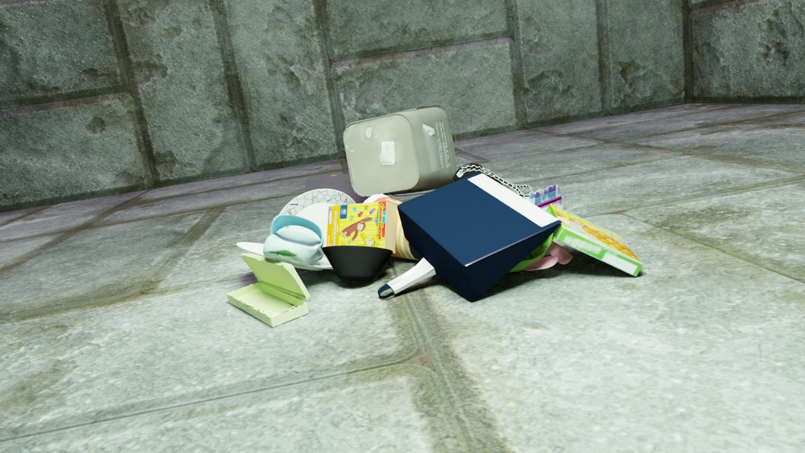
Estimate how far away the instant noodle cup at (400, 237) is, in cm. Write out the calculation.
Edge pixels: (378, 193), (413, 260)
Physical size ≈ 14.5 cm
Size in the image = √((413 − 378)² + (260 − 193)²) = 76 px
Focal length ≈ 580 px
Distance from the camera = focal length × physical size / size in the image = 580 × 14.5 / 76 = 110.7 cm
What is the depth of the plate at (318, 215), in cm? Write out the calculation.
Edge pixels: (354, 199), (321, 239)
Physical size ≈ 11.1 cm
Size in the image = √((354 − 321)² + (239 − 199)²) = 52 px
Distance from the camera = focal length × physical size / size in the image = 580 × 11.1 / 52 = 123.8 cm
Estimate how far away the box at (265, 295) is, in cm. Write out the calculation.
Edge pixels: (239, 288), (307, 313)
Physical size ≈ 11.9 cm
Size in the image = √((307 − 239)² + (313 − 288)²) = 72 px
Distance from the camera = focal length × physical size / size in the image = 580 × 11.9 / 72 = 95.9 cm
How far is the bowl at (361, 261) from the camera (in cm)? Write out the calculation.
Edge pixels: (322, 249), (392, 252)
Physical size ≈ 12.1 cm
Size in the image = √((392 − 322)² + (252 − 249)²) = 70 px
Distance from the camera = focal length × physical size / size in the image = 580 × 12.1 / 70 = 100.3 cm
